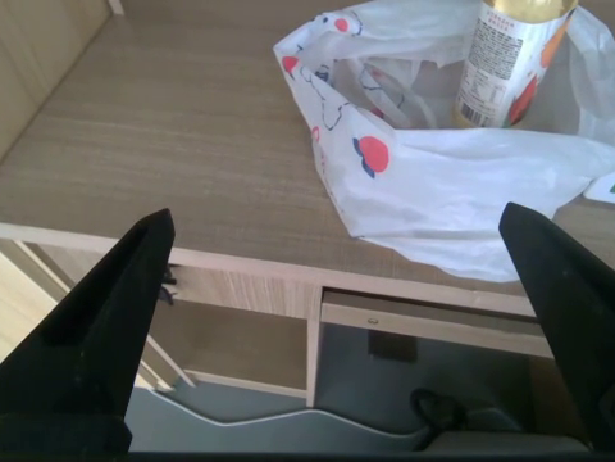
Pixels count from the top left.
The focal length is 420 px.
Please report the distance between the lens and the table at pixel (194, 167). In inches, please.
roughly 15.9 inches
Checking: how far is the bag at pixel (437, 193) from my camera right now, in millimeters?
roughly 289 millimeters
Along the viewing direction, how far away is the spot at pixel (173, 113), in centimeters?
roughly 44.8 centimeters
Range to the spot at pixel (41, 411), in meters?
roughly 0.068 meters
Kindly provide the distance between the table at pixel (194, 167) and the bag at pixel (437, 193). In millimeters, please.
roughly 231 millimeters
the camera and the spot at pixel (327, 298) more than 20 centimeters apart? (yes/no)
yes
